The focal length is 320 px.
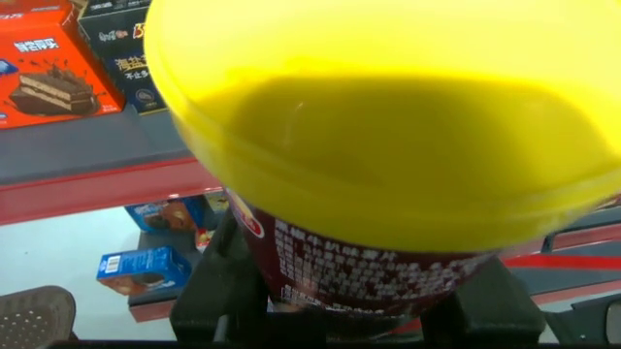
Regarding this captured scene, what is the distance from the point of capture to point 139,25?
27.3 centimetres

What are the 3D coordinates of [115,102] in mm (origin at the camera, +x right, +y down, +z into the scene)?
(-205, -82, 339)

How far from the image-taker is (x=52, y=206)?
320 millimetres

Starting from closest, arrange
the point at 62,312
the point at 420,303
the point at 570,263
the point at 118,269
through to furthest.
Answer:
the point at 420,303, the point at 62,312, the point at 118,269, the point at 570,263

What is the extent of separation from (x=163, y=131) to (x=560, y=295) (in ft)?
3.652

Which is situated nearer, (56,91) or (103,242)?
(56,91)

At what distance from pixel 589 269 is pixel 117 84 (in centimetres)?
123.8

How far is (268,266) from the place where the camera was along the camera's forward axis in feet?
0.199

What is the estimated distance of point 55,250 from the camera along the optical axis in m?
1.182

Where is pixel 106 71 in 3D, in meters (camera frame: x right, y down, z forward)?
(-0.192, -0.103, 0.302)

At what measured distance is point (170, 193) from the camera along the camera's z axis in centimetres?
32.8

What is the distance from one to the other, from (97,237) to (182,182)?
1.126 meters

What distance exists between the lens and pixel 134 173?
0.313 m

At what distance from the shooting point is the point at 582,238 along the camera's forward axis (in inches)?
26.13

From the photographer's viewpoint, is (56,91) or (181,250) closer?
(56,91)

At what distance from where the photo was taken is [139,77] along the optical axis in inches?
12.15

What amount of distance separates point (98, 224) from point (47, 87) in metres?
1.092

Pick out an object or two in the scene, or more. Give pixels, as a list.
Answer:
- yellow-lidded tube [389, 126]
